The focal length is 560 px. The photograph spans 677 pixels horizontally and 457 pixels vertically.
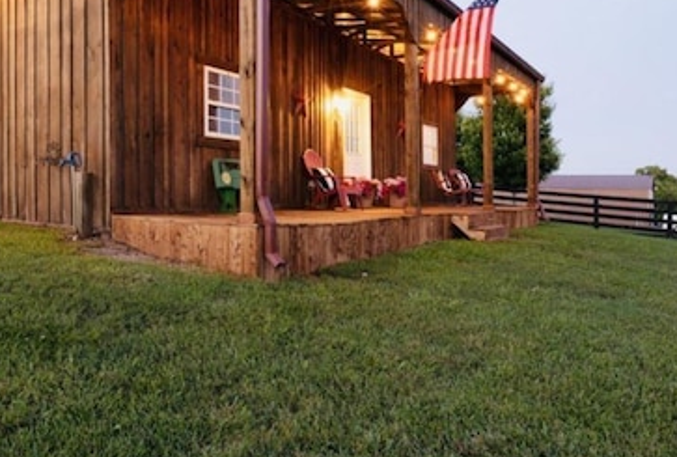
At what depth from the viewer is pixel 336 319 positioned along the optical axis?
360 cm

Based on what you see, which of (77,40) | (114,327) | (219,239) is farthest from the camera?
(77,40)

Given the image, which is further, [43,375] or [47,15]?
[47,15]

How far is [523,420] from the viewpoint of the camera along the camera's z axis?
247 centimetres

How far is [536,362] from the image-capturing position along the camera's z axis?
10.5ft

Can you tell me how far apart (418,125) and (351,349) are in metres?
4.48

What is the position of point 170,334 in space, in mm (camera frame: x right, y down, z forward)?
(-912, 569, 2959)

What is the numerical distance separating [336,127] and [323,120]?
49cm

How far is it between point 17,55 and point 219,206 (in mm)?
3028

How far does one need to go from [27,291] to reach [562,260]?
578 cm

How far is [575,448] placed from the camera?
227cm

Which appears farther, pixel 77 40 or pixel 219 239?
pixel 77 40

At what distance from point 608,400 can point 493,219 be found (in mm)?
6642

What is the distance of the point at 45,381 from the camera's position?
2.25 metres

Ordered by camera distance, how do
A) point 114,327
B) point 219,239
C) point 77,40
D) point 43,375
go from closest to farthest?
point 43,375 → point 114,327 → point 219,239 → point 77,40

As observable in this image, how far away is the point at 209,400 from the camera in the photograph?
233 cm

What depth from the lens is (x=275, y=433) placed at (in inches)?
83.5

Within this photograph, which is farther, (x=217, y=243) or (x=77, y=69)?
(x=77, y=69)

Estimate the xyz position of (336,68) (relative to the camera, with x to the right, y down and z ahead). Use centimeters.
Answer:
(-6, -279, 950)

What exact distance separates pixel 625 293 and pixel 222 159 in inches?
176

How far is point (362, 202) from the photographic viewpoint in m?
9.26

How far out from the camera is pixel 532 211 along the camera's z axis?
1178 cm

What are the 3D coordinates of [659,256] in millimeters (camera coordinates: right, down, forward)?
(4162, 308, 8312)
